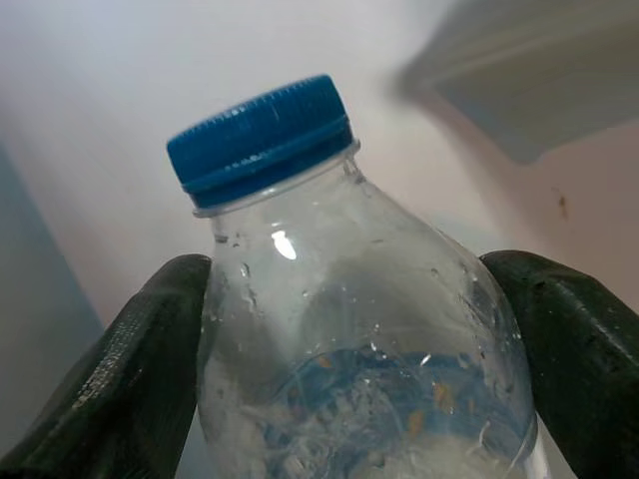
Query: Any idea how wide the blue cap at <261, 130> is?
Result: 1.3 centimeters
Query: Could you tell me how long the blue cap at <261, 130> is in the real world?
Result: 3.0 centimeters
